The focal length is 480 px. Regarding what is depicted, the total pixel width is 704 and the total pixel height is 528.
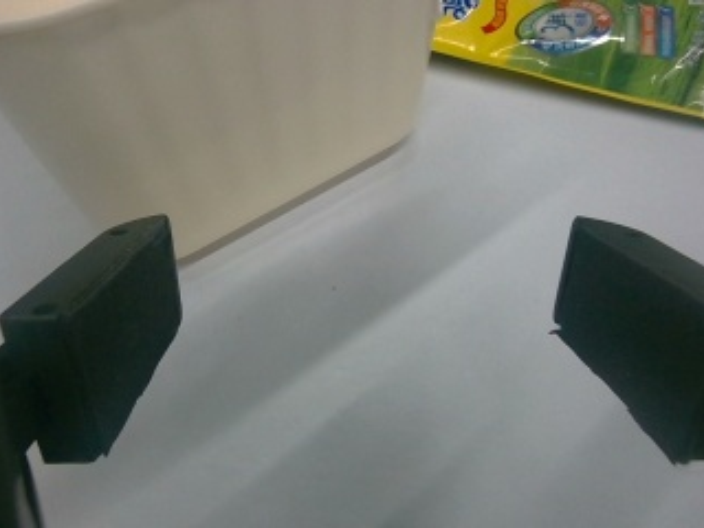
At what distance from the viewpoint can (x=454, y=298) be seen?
0.154 m

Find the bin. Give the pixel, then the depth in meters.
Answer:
[203,108], 0.124 meters

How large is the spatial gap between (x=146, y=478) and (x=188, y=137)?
91 mm

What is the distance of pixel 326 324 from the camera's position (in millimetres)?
150

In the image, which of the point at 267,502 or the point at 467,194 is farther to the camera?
the point at 467,194

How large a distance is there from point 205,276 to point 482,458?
10.3cm

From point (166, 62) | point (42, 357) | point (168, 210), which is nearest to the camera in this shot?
point (42, 357)

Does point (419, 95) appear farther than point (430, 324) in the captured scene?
Yes

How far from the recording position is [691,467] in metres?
0.123

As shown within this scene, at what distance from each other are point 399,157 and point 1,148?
18.0 centimetres

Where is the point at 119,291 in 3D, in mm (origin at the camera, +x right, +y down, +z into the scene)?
(-37, 4, 76)

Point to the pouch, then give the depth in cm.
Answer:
[599,42], 21.8 cm

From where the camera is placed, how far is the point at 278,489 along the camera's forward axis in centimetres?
12.0

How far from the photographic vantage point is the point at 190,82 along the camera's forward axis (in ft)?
0.384

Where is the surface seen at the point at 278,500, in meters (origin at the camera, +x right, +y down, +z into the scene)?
(-0.018, 0.059, 0.118)

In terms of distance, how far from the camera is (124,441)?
0.419ft

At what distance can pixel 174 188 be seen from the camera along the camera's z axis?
0.136 metres

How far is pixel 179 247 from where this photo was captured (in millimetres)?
154

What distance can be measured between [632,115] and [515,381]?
0.472ft
